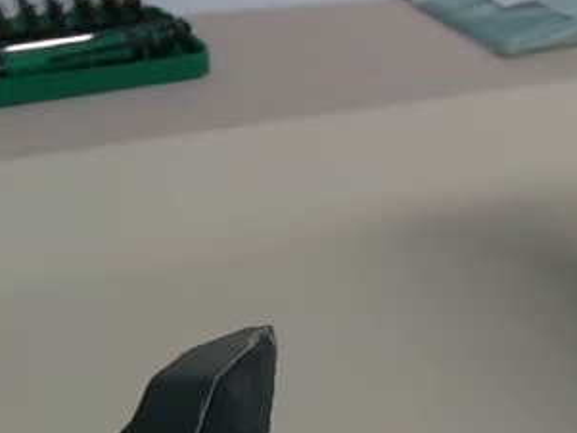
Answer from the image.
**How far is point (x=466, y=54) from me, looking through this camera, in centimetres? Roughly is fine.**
approx. 51 centimetres

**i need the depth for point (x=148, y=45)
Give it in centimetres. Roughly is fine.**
approx. 46 centimetres

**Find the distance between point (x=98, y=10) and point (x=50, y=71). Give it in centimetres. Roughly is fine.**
approx. 8 centimetres

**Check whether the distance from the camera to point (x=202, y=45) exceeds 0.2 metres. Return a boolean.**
true

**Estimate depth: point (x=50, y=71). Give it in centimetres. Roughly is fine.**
approx. 43 centimetres

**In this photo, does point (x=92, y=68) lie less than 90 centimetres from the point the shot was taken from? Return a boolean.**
true

